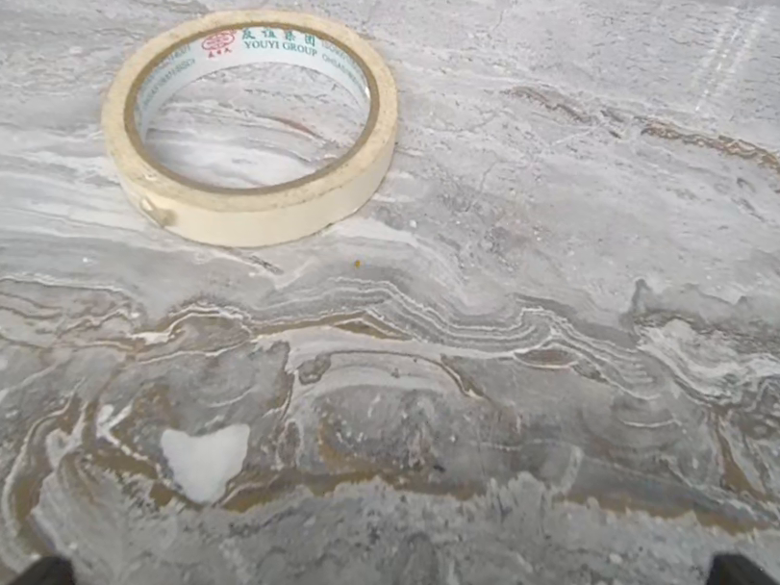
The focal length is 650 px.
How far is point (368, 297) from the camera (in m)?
0.192
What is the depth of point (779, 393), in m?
0.183
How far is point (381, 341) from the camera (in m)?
0.183
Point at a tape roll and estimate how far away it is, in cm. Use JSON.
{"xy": [238, 218], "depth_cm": 19.2}
